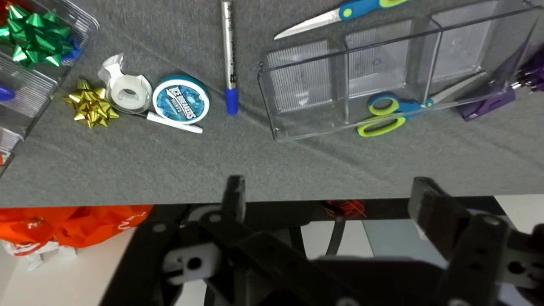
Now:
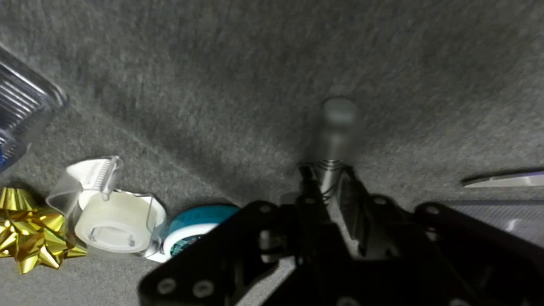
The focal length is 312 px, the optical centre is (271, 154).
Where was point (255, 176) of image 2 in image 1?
[183, 52]
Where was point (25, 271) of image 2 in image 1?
[92, 122]
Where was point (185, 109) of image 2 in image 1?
[144, 22]
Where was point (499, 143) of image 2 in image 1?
[273, 13]
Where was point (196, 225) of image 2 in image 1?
[163, 82]
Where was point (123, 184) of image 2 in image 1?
[128, 70]
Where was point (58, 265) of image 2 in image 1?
[106, 119]
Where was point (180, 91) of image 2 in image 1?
[140, 13]
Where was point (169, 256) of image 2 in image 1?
[157, 107]
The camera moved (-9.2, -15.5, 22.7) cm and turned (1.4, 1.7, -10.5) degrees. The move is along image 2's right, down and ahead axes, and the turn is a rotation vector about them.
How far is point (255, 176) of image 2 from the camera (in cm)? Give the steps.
In image 1: (183, 52)
Lens distortion: small
Corrected for the turn = (183, 52) rotated by (-1.4, -1.7, 10.5) degrees = (193, 44)
Disparity in y = 44 - 176 = -132 px
Pixels from centre = 44 - 154 = -110 px
Depth = (focal length * move down - pixels from centre * move ahead) / disparity = (312 * (-15.5) - (-110) * 22.7) / (-132) = (-4836 - (-2497)) / (-132) = -2339 / (-132) = 17.7 cm
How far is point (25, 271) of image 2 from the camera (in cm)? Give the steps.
In image 1: (92, 122)
Lens distortion: small
Corrected for the turn = (92, 122) rotated by (-1.4, -1.7, 10.5) degrees = (89, 96)
Disparity in y = 96 - 271 = -175 px
Pixels from centre = 96 - 154 = -58 px
Depth = (focal length * move down - pixels from centre * move ahead) / disparity = (312 * (-15.5) - (-58) * 22.7) / (-175) = (-4836 - (-1316.6)) / (-175) = -3519.4 / (-175) = 20.1 cm
